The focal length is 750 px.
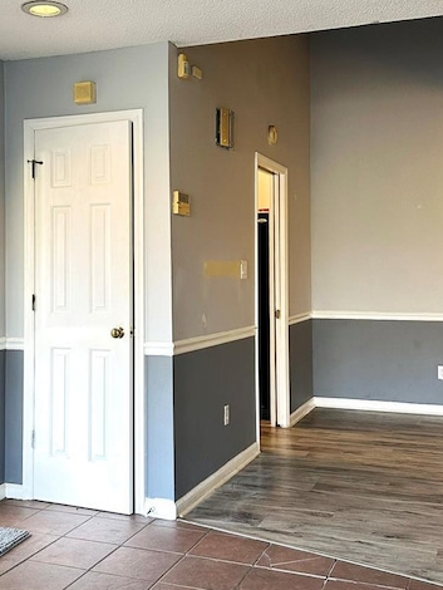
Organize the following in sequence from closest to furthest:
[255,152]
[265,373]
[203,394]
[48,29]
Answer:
[48,29] → [203,394] → [255,152] → [265,373]

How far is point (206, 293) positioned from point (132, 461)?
1.03 meters

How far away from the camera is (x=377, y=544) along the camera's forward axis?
142 inches

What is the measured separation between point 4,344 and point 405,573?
7.61 ft

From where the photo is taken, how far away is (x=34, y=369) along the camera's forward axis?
408 cm

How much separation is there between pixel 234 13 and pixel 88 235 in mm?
1362

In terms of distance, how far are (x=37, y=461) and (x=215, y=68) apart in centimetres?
249

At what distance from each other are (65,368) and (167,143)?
4.32 ft

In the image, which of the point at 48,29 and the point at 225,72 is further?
the point at 225,72

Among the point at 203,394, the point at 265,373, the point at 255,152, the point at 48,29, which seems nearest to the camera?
the point at 48,29

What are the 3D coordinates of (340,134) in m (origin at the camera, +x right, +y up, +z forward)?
(1.08, 1.46, 6.89)

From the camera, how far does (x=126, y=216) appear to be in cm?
386

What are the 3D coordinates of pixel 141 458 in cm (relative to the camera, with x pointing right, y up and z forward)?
(-41, -83, 387)

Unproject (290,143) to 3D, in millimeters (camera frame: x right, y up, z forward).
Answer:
(568, 1257, 6227)

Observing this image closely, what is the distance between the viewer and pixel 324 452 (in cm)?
537

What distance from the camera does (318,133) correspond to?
6.94 metres

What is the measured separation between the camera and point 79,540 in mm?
3538

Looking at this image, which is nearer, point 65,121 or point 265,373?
point 65,121

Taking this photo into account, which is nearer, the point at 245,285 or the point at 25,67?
the point at 25,67

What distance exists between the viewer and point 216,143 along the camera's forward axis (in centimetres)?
447

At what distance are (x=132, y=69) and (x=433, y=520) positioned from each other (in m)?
2.78

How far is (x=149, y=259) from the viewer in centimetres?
385

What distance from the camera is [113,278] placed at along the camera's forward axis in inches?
153
